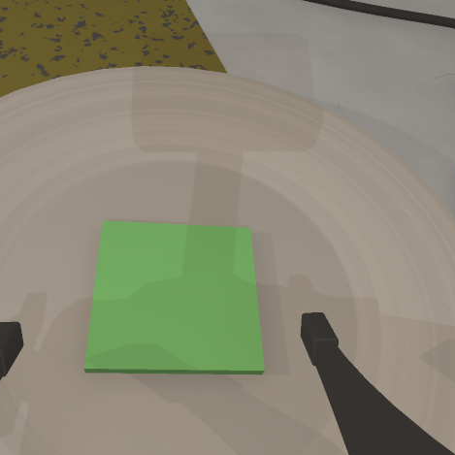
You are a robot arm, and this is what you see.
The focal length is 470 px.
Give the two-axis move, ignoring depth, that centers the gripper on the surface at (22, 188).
Shift 2.5 inches left and 1.2 inches up.
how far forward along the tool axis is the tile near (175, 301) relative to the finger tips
About 1.2 inches.
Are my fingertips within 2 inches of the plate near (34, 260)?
No.
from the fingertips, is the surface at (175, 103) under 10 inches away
Yes.
